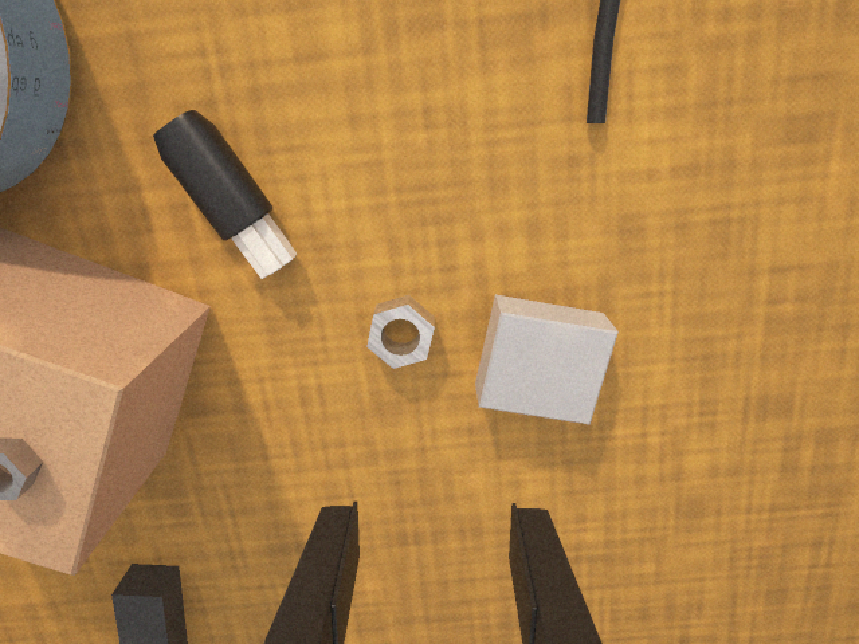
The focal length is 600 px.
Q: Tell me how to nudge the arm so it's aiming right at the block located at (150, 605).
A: Move 4 inches left and 4 inches down.
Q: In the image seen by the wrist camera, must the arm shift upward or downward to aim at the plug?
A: Up from the camera's view.
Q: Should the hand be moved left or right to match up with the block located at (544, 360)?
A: Right, no doubt.
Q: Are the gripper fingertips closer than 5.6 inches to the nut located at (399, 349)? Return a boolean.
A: True
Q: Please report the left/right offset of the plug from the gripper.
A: It comes to 2 inches left.
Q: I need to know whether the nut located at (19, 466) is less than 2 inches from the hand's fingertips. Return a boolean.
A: False
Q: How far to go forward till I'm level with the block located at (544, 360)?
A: Approximately 3 inches.
